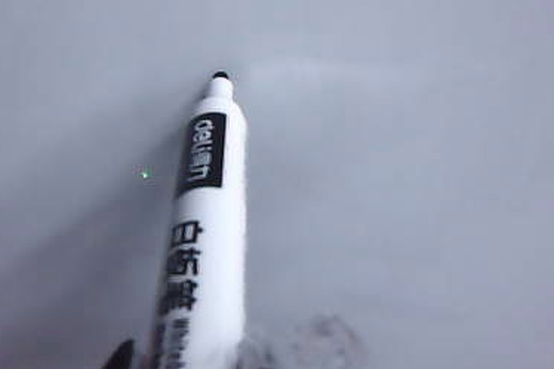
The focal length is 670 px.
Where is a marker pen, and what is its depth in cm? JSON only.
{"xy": [188, 368], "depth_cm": 9.1}
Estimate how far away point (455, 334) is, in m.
0.172
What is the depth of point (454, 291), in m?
0.170
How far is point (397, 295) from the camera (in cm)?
17.3
